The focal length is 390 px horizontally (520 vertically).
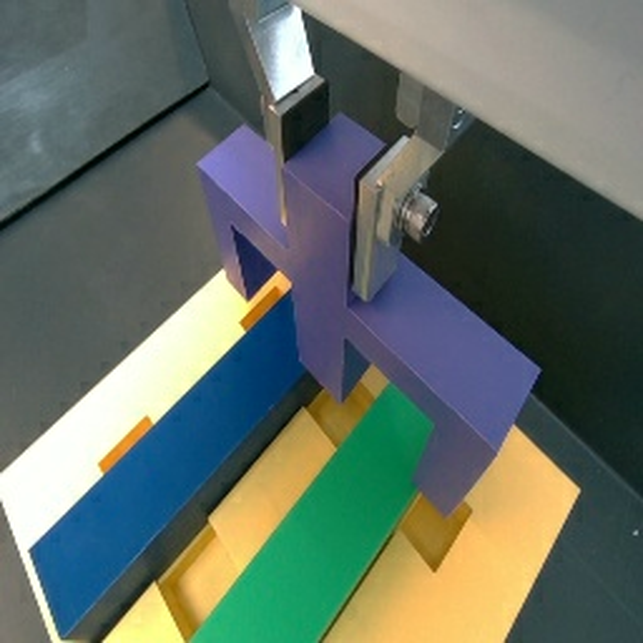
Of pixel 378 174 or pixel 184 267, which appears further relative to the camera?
pixel 184 267

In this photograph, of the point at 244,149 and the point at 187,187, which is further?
the point at 187,187

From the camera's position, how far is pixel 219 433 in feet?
0.648

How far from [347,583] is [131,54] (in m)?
0.448

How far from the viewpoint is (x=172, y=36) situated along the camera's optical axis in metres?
0.439

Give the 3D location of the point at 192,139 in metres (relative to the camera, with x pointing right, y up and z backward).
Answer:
(-0.132, 0.148, -0.423)

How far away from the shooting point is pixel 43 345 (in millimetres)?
319

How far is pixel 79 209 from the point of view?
1.259 ft

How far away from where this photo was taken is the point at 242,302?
0.872 ft

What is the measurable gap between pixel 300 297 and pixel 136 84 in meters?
0.362

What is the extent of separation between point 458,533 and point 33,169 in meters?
0.442

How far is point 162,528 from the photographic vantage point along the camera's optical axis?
18.0cm

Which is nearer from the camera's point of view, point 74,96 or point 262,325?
point 262,325

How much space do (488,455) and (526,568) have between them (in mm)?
97

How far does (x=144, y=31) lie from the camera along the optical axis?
16.79 inches

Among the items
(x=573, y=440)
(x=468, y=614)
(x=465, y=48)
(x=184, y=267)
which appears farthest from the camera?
(x=184, y=267)

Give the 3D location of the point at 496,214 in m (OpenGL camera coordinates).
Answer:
(0.123, 0.054, -0.264)

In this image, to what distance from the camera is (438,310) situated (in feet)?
0.489

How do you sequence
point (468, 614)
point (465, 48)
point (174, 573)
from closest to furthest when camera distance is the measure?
point (465, 48)
point (468, 614)
point (174, 573)

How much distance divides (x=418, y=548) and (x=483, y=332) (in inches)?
4.43

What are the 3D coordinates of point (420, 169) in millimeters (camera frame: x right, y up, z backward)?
(30, 32, -111)

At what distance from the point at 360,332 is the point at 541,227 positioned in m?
0.162

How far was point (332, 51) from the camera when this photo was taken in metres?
0.313
